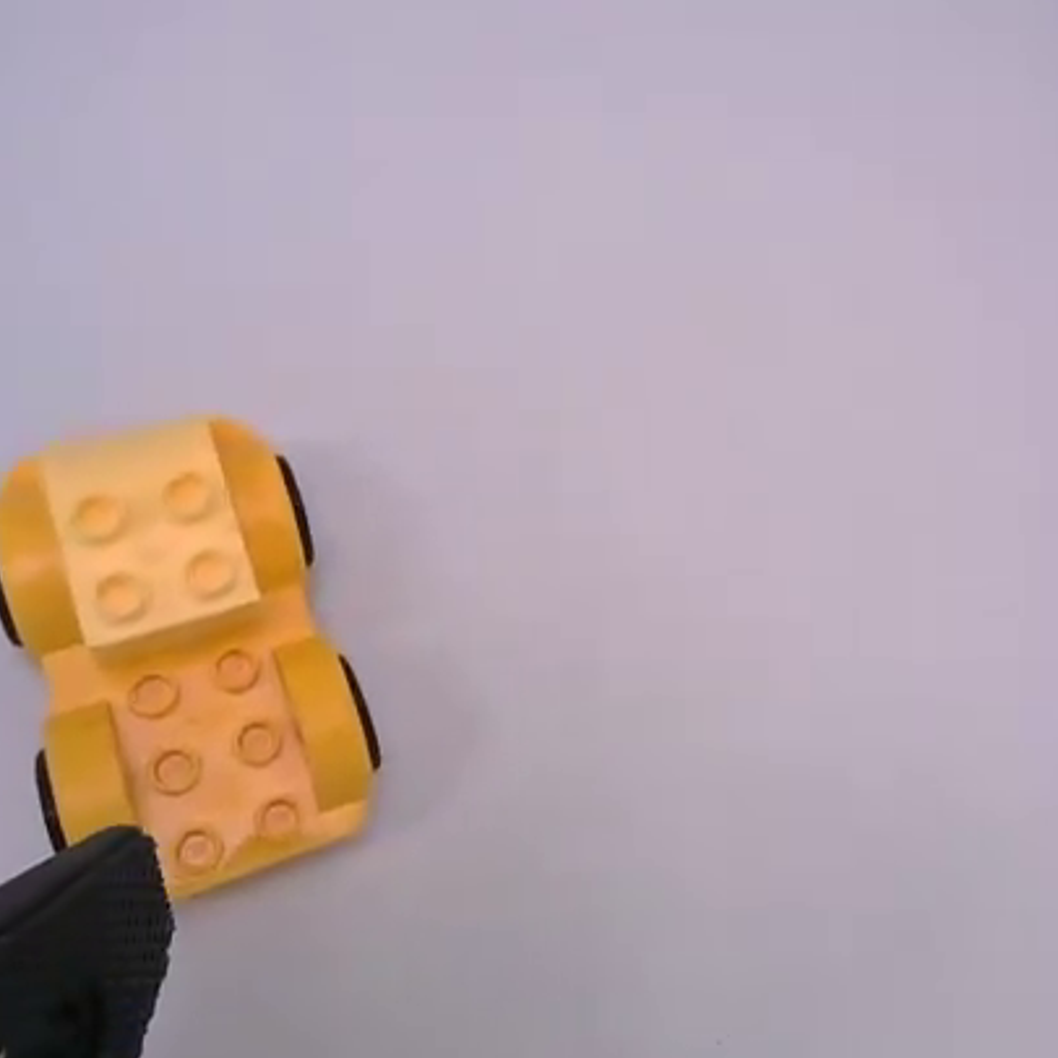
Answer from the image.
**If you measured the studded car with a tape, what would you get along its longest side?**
Looks like 3.6 inches.

